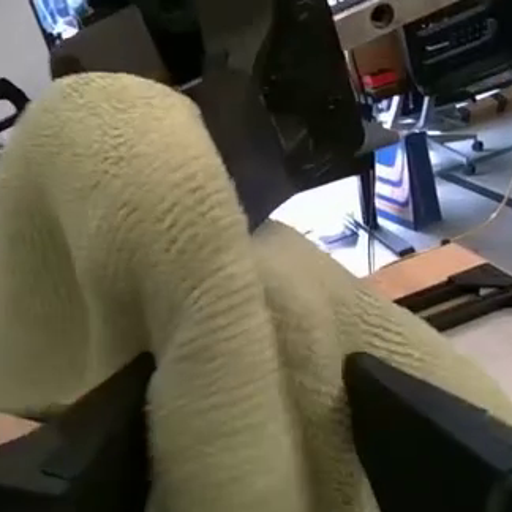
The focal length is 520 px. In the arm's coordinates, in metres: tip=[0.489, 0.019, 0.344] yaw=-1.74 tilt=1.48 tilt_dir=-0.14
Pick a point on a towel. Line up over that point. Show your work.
Towel: at (218, 394)
Spot straight below the gripper: (258, 373)
Offset right in the image ≈ -0.006 m
Offset up in the image ≈ -0.021 m
Image right, in the arm's axes = (cos(yaw), sin(yaw)) = (cos(-1.74), sin(-1.74)) = (-0.168, -0.986)
Image up, in the arm's axes = (-sin(yaw), cos(yaw)) = (0.986, -0.168)
Move = offset right × image right + offset up × image up = -0.006 × (-0.168, -0.986) + (-0.021) × (0.986, -0.168) = (-0.020, 0.009) m
Goal = tip + move = (0.489, 0.019) + (-0.020, 0.009) = (0.469, 0.028) m
Length of the move = √((-0.020)² + 0.009²) = 0.022 m
Lined up before the move (within 0.02 m)? 0.022 ≥ 0.02, so no
